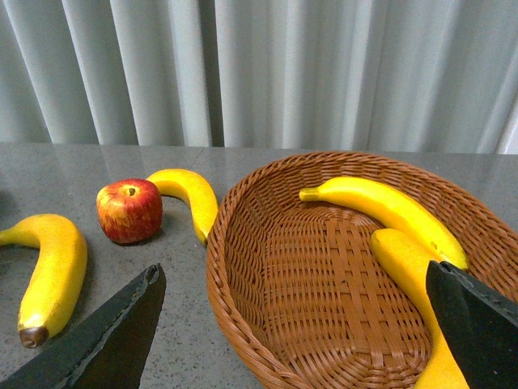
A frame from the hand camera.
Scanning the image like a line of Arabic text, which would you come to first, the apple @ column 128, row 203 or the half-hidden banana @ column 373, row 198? the half-hidden banana
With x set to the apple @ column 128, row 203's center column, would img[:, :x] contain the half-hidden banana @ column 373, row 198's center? no
